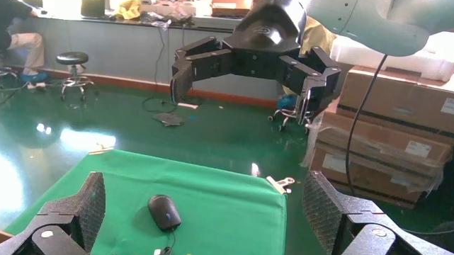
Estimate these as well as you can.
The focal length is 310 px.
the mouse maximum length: 9.4 cm
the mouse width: 5.8 cm
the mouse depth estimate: 70.3 cm
